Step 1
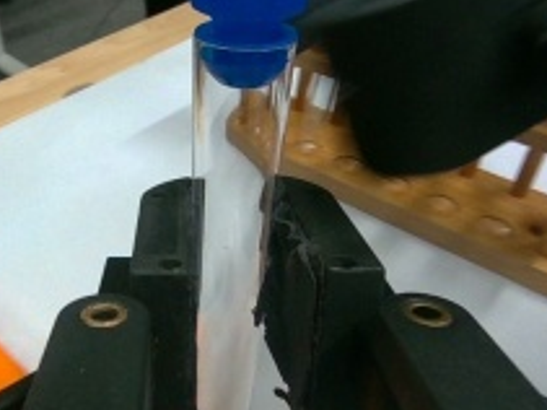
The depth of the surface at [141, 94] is 17 inches.
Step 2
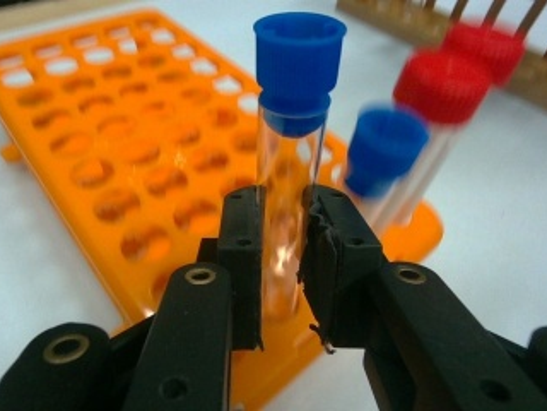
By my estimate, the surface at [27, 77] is 8 inches from the camera.
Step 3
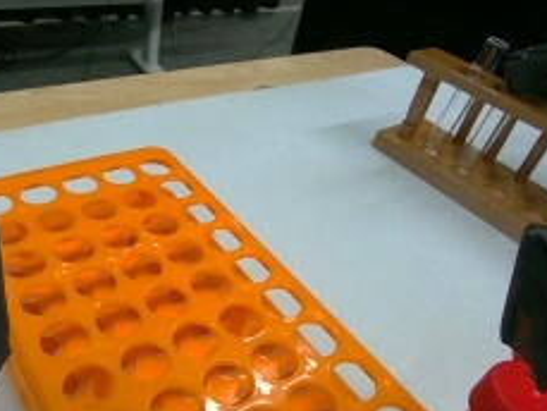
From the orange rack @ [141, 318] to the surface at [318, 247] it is 6 inches.
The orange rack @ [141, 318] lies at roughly 8 inches from the camera.
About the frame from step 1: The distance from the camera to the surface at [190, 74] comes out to 19 inches.
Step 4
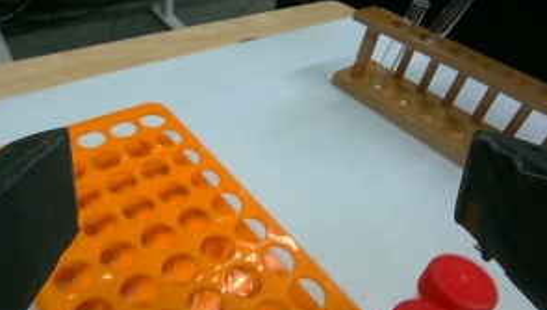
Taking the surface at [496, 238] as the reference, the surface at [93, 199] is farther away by 5 inches.
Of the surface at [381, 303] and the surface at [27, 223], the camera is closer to the surface at [27, 223].
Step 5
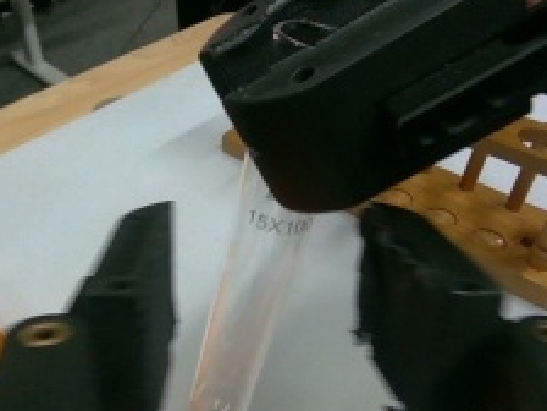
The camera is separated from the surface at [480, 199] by 14 inches.
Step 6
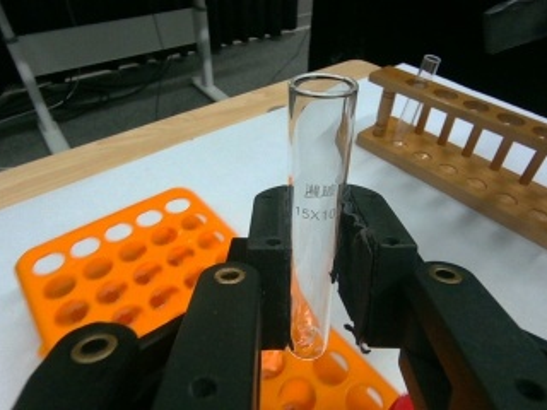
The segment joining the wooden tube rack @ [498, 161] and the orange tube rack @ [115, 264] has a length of 14 inches.
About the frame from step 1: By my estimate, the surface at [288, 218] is 4 inches from the camera.
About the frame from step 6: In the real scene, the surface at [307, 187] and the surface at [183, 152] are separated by 14 inches, point to point.
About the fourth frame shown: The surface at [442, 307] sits 5 inches from the camera.
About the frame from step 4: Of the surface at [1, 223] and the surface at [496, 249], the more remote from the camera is the surface at [496, 249].
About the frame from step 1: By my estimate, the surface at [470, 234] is 13 inches from the camera.
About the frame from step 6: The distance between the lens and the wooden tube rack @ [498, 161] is 14 inches.
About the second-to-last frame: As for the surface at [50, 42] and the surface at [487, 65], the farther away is the surface at [50, 42].
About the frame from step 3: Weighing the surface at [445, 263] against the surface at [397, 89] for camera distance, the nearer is the surface at [445, 263].
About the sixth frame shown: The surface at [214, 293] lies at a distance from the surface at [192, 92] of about 78 inches.
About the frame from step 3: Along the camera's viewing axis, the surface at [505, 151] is 20 inches out.
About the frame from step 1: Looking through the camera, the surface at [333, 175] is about 14 inches away.
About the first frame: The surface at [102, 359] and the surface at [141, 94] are 16 inches apart.
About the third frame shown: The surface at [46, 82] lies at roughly 67 inches from the camera.
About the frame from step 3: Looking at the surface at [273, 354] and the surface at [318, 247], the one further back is the surface at [318, 247].
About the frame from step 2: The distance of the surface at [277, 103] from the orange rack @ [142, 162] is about 5 inches.
